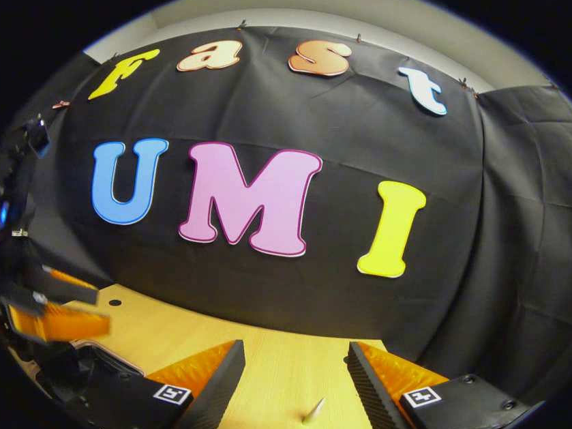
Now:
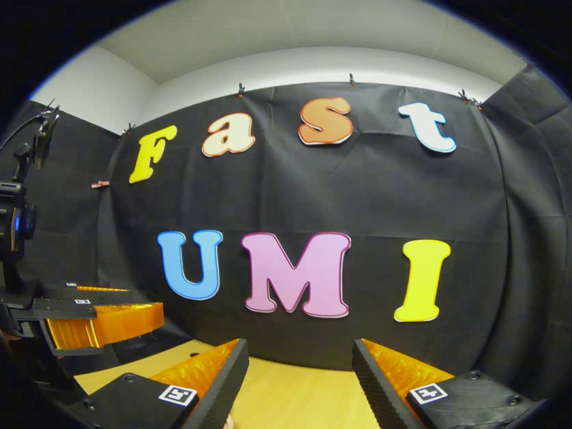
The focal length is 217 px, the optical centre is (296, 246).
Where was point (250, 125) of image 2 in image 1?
[238, 49]
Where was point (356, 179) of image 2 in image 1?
[340, 109]
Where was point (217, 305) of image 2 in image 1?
[146, 234]
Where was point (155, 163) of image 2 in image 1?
[122, 79]
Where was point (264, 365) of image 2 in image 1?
[194, 318]
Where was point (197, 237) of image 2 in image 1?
[138, 146]
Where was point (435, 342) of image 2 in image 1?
[396, 306]
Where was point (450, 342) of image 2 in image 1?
[414, 309]
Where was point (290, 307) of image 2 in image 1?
[233, 238]
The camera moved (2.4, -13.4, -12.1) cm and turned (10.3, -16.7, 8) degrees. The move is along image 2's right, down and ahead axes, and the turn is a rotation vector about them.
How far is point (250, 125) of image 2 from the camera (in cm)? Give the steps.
Match in image 1: (238, 49)
Lens distortion: too large to triangulate
Depth by eye ≈ 71.2 cm
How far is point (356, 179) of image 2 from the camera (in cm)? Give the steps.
Match in image 1: (340, 109)
Lens distortion: too large to triangulate
Depth by eye ≈ 63.4 cm
